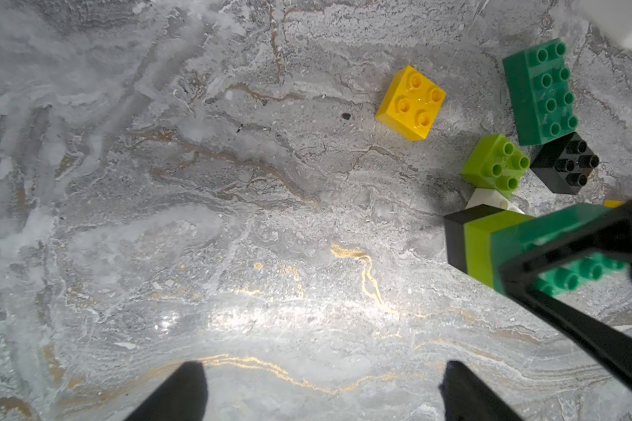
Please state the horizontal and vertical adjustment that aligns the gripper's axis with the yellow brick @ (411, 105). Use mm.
right by 53 millimeters; up by 57 millimeters
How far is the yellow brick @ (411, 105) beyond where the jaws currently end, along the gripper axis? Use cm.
about 13.4 centimeters
